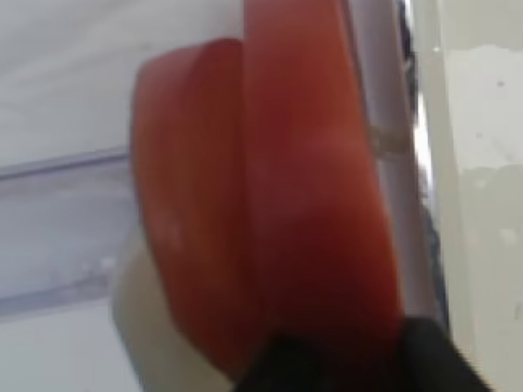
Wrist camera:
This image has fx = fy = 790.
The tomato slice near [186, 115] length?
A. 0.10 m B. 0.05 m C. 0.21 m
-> B. 0.05 m
